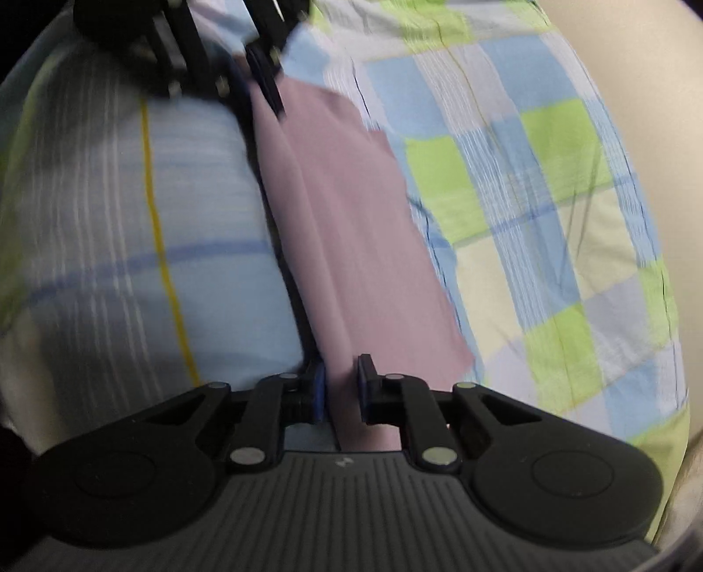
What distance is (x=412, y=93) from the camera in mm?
489

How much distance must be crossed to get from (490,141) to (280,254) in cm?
49.5

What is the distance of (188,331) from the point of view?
0.12 m

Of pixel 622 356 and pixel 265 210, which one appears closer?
pixel 265 210

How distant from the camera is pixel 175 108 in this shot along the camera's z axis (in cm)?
14.5

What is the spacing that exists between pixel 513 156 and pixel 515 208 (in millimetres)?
93

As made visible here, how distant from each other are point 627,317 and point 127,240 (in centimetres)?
71.1

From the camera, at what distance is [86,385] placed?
9.8cm

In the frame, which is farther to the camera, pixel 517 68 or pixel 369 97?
pixel 517 68

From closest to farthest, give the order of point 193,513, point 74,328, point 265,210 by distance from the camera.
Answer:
1. point 193,513
2. point 74,328
3. point 265,210

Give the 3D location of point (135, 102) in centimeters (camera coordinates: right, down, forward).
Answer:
(-10.8, -9.6, 12.8)

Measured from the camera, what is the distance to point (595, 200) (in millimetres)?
457

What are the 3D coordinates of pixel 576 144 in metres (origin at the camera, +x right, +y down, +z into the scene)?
(0.424, -0.257, 0.453)

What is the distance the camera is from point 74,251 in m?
0.11

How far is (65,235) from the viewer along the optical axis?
0.343 ft

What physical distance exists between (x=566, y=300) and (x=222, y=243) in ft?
1.88

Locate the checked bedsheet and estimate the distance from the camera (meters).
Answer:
(549, 185), 0.485 meters

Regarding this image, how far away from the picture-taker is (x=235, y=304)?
142mm
